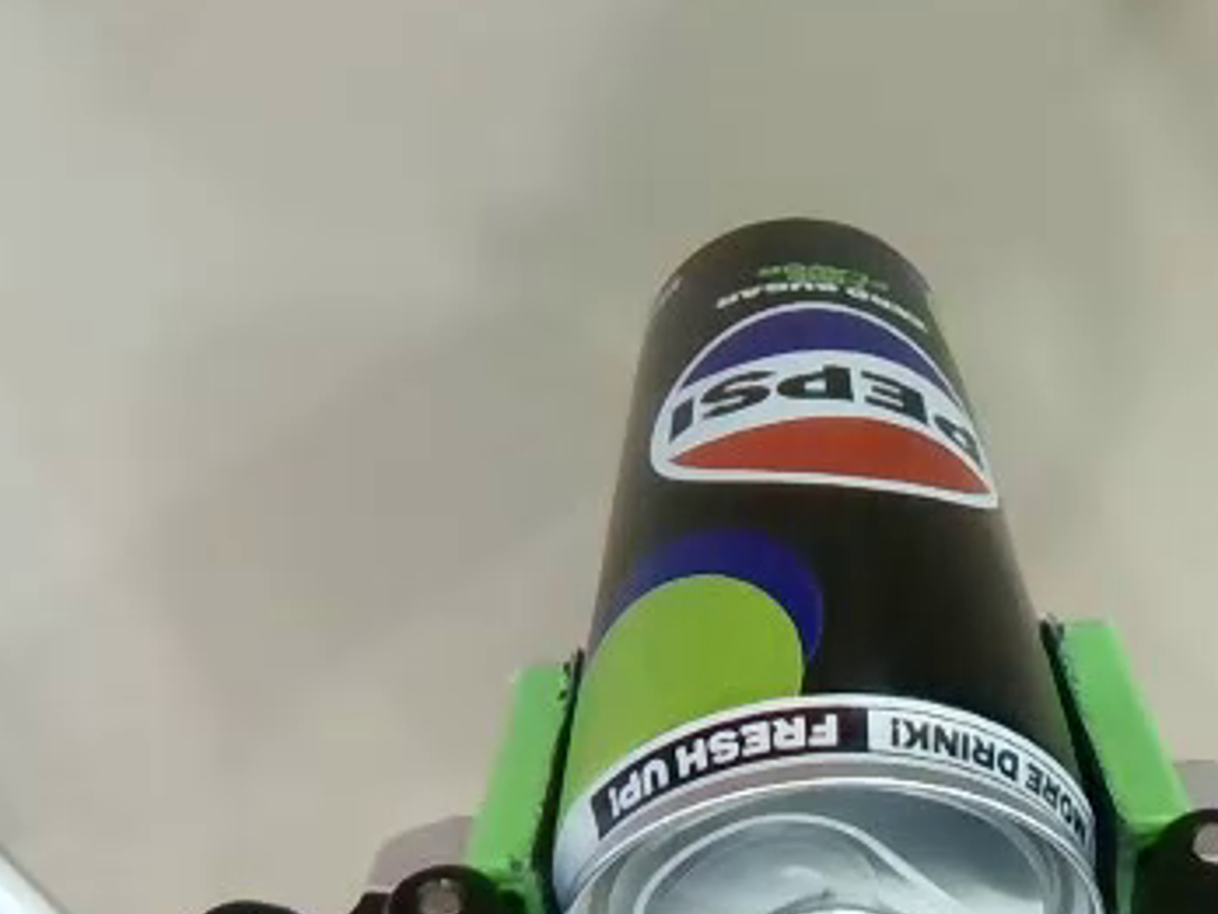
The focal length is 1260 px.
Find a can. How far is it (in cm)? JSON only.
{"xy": [824, 817], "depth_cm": 10.4}
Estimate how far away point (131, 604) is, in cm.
30.9
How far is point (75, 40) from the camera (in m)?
0.261
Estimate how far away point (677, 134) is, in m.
0.280
